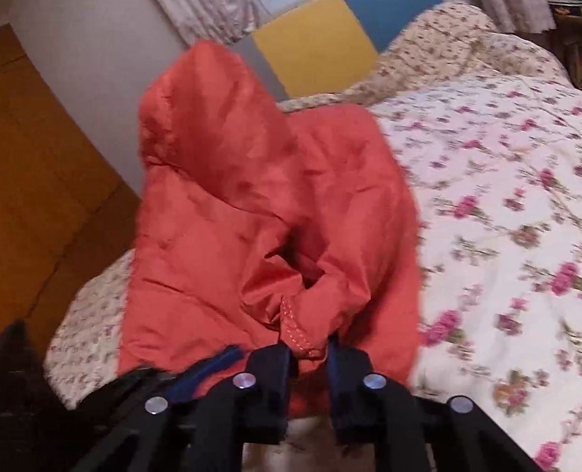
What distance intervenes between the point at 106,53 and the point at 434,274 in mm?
1925

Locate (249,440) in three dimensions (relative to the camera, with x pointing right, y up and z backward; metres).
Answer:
(-0.013, -0.057, -0.064)

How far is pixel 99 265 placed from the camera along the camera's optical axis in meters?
1.408

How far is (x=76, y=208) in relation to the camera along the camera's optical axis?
1.361m

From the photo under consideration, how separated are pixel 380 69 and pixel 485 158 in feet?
2.636

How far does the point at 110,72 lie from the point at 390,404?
195.1 cm

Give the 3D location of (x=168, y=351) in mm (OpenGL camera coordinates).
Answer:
(-92, -84, -184)

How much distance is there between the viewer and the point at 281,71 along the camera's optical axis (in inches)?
39.11

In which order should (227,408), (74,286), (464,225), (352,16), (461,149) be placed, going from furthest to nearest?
(74,286), (352,16), (461,149), (464,225), (227,408)

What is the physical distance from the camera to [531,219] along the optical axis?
18.7 cm

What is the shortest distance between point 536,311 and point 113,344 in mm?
645

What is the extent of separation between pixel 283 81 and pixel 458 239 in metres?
1.017

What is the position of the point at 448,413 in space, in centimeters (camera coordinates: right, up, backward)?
(4.4, -4.9, -5.9)

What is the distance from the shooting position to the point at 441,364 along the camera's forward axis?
0.159 m

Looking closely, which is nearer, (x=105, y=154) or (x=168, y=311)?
(x=168, y=311)

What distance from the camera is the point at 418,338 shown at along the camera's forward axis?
182mm

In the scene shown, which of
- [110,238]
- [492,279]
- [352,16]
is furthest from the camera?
[110,238]

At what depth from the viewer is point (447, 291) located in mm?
196

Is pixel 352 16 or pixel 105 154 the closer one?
pixel 352 16

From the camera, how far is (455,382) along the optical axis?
0.471ft

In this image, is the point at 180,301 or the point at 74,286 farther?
the point at 74,286

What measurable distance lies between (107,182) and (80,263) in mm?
627

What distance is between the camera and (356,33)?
2.842 feet
